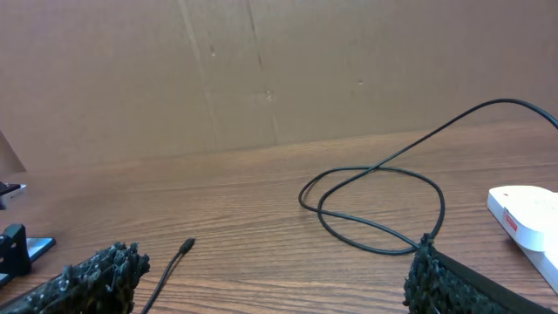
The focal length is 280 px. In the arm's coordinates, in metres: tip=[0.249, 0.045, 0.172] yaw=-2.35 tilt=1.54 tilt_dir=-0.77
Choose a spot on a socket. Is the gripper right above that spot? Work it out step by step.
Socket: pixel (523, 214)
Spot straight below the gripper: below the image
Error right in the image ≈ 0.210 m
Error up in the image ≈ 0.146 m
Image right, in the arm's axes = (cos(yaw), sin(yaw)) = (cos(-2.35), sin(-2.35)) = (-0.703, -0.711)
Image up, in the arm's axes = (-sin(yaw), cos(yaw)) = (0.711, -0.703)
Move = error right · image right + error up · image up = 0.210 · (-0.703, -0.711) + 0.146 · (0.711, -0.703) = (-0.044, -0.252) m
Goal = tip + move = (0.249, 0.045) + (-0.044, -0.252) = (0.205, -0.207) m
Length of the move = √((-0.044)² + (-0.252)²) = 0.256 m
Lined up (within 0.02 m)? 0.256 ≥ 0.02, so no
